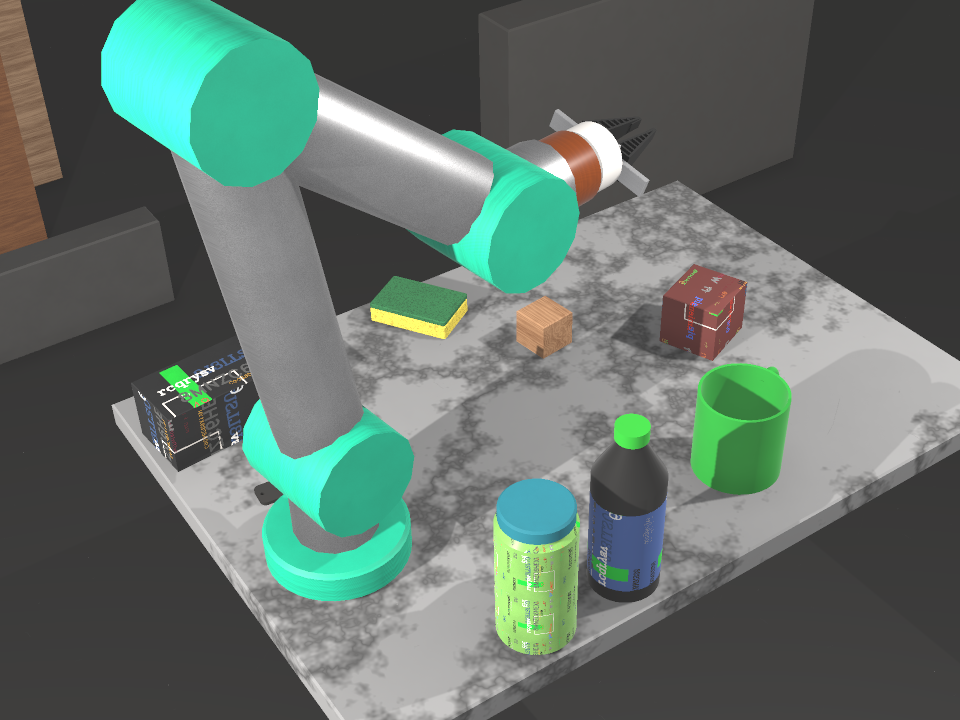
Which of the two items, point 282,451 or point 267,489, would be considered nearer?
point 282,451

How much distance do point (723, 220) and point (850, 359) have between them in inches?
11.75

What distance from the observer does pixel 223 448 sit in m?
1.394

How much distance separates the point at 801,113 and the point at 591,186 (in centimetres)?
270.8

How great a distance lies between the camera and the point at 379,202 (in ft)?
3.432

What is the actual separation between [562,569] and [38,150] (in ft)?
8.963

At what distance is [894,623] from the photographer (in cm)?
233.8

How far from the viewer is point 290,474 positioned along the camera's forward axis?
1166mm

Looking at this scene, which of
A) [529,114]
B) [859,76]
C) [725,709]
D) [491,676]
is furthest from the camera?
[859,76]

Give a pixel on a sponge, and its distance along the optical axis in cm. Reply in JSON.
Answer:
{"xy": [419, 307], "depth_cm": 153.9}

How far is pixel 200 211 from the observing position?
98.4 centimetres

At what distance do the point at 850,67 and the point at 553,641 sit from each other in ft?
10.361

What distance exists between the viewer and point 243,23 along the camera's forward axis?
91.6 cm

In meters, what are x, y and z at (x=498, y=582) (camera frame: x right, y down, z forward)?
(0.015, 0.185, 1.147)

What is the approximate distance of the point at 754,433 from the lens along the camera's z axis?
128.1 cm

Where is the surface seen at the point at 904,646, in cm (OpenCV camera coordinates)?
(70.9, 47.8, 229.9)

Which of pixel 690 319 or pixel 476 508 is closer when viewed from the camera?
pixel 476 508

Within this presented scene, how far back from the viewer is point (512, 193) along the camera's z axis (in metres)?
1.095
